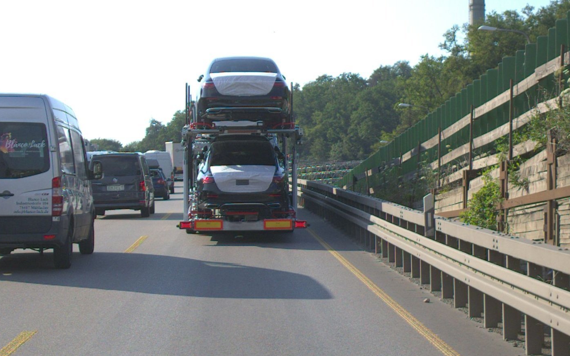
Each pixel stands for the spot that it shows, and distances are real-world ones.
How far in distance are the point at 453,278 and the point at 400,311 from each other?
1553mm

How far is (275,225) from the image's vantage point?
1072 inches

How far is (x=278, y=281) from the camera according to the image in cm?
1915

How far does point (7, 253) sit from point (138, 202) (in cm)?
2059

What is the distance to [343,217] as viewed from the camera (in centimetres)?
3640

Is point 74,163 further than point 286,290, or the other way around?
point 74,163

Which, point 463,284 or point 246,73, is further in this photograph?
point 246,73

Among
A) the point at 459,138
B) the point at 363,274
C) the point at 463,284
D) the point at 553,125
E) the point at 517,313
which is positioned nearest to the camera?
the point at 517,313

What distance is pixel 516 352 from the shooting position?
12087 mm

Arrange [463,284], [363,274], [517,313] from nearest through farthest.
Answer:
[517,313]
[463,284]
[363,274]

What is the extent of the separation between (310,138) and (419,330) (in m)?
15.8

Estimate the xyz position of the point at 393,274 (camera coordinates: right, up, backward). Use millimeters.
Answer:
(1607, -1405, -20578)

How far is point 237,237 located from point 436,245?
40.4 ft

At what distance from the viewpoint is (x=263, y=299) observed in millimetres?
16566

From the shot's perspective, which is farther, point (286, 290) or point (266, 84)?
point (266, 84)

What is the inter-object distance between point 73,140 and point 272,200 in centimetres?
693

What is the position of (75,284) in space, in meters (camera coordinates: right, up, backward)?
(-2.75, -1.39, -18.28)

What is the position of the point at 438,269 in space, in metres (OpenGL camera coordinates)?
(2.05, -1.22, -18.69)

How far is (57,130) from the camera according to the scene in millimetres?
19636

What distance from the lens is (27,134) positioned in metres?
19.5

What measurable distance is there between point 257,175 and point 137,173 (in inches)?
580

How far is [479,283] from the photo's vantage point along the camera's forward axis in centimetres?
1428

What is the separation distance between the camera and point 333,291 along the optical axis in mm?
17701
